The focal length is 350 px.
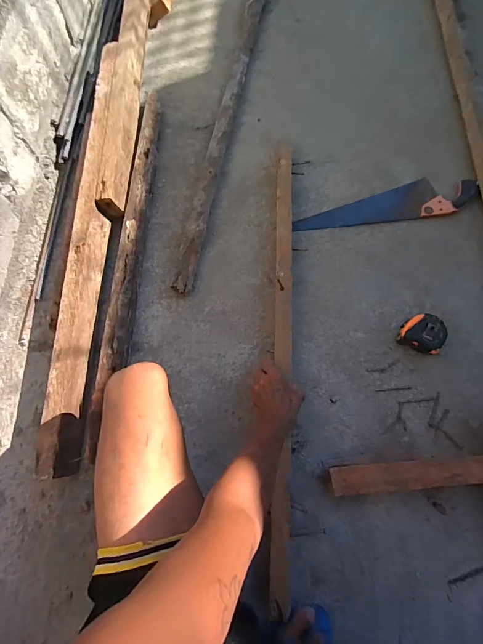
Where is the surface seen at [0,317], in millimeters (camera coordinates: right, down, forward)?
(-505, -10, 736)

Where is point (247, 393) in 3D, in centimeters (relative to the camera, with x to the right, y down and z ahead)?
(1.4, 15.0, 73.4)

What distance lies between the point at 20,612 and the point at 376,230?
3.444 ft

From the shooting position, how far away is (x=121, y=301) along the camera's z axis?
73.5cm

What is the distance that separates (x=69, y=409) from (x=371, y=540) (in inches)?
24.32

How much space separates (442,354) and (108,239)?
0.792m

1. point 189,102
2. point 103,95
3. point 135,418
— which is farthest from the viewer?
point 189,102

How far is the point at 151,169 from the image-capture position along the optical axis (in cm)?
89.2

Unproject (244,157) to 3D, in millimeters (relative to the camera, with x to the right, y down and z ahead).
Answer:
(9, -428, 912)

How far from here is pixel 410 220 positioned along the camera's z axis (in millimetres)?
859

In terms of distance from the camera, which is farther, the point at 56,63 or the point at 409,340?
the point at 56,63

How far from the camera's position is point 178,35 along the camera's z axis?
1.049 metres

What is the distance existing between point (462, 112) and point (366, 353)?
0.715 meters

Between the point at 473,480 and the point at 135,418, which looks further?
the point at 473,480

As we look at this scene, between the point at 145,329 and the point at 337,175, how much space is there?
619 millimetres

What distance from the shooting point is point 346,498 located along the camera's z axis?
66.8cm

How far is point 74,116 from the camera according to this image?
0.908 m

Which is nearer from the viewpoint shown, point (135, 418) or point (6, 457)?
point (135, 418)

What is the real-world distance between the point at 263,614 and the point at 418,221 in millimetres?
866

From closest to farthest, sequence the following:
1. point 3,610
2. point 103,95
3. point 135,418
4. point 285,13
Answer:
point 135,418 < point 3,610 < point 103,95 < point 285,13

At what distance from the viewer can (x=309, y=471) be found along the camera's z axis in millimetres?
686

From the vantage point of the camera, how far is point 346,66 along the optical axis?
99.9 cm

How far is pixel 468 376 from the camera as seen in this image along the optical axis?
2.461ft
